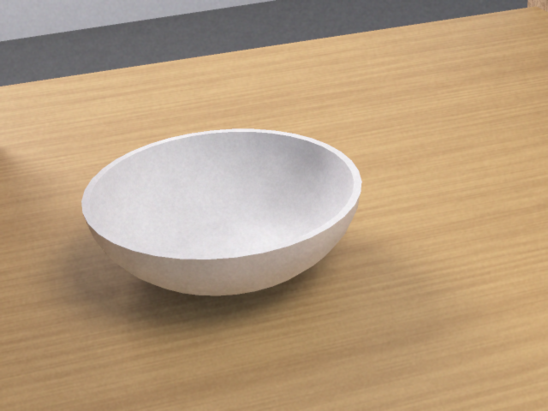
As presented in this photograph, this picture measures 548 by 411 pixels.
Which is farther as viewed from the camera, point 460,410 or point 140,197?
point 140,197

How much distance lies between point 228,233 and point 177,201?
0.099 feet

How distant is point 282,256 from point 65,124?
235mm

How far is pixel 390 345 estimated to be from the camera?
334mm

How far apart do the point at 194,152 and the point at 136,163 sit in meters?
0.03

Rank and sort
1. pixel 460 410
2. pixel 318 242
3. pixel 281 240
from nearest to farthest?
pixel 460 410 → pixel 318 242 → pixel 281 240

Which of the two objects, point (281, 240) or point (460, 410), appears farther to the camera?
point (281, 240)

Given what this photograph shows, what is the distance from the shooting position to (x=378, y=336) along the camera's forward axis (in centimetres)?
33.9

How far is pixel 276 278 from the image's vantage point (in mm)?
344

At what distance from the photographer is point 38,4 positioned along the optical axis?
11.829 ft

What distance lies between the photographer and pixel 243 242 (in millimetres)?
394

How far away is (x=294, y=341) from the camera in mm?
339

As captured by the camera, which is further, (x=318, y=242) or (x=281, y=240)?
(x=281, y=240)

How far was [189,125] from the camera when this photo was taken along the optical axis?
1.693 feet

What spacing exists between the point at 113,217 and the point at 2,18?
3413 millimetres

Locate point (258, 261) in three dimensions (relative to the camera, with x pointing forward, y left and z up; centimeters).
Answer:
(33.1, 0.6, -2.0)

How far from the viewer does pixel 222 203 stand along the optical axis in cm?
42.0

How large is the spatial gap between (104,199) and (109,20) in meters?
3.46

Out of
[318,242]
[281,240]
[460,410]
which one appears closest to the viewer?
[460,410]

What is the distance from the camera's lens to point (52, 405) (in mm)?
316

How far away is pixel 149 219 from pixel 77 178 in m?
0.08

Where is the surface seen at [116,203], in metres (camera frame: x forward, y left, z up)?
(0.396, 0.066, 0.001)

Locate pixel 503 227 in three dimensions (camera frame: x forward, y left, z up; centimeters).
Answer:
(40.2, -9.7, -0.9)
